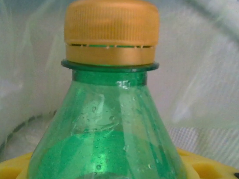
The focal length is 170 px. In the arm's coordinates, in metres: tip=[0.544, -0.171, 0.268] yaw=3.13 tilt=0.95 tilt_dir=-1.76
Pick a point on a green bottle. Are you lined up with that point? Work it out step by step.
Green bottle: pixel (107, 141)
Going straight down, the gripper lands at: (105, 156)
Gap right in the picture ~ -0.008 m
Gap up in the picture ~ 0.000 m
Picture right, in the arm's axes = (cos(yaw), sin(yaw)) = (cos(3.13), sin(3.13)) = (-1.000, 0.012)
Picture up, in the arm's axes = (-sin(yaw), cos(yaw)) = (-0.012, -1.000)
Move = gap right * picture right + gap up * picture up = -0.008 * (-1.000, 0.012) + 0.000 * (-0.012, -1.000) = (0.008, 0.000) m
New position = tip + move = (0.544, -0.171) + (0.008, 0.000) = (0.552, -0.171) m
Length of the move = sqrt(0.008**2 + 0.000**2) = 0.008 m
Lined up (within 0.02 m)? 0.008 < 0.02, so yes
